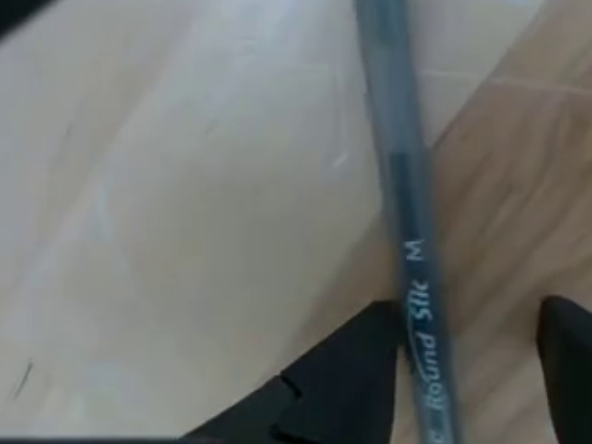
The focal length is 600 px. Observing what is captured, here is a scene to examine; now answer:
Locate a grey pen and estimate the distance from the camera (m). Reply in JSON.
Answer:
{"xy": [412, 257], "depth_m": 0.098}

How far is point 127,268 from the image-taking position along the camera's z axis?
0.113 meters

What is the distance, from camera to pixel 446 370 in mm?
102

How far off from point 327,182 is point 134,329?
4.5 cm

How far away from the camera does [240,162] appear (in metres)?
0.104

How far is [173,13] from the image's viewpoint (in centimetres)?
10.0

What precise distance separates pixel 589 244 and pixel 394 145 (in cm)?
3.7

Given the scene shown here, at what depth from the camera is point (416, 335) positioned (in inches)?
3.98

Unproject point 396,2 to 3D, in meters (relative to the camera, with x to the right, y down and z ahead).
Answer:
(0.015, -0.033, 0.090)

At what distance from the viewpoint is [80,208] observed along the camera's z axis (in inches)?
4.40

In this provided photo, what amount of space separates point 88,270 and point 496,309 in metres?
0.072

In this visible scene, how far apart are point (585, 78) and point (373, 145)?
36 millimetres

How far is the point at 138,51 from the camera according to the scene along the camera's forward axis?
0.337 feet

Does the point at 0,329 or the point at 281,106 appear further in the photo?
the point at 0,329

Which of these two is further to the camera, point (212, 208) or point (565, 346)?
point (212, 208)

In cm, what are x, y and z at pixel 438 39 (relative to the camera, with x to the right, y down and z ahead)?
(2.2, -2.9, 9.2)

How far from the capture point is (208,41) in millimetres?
100
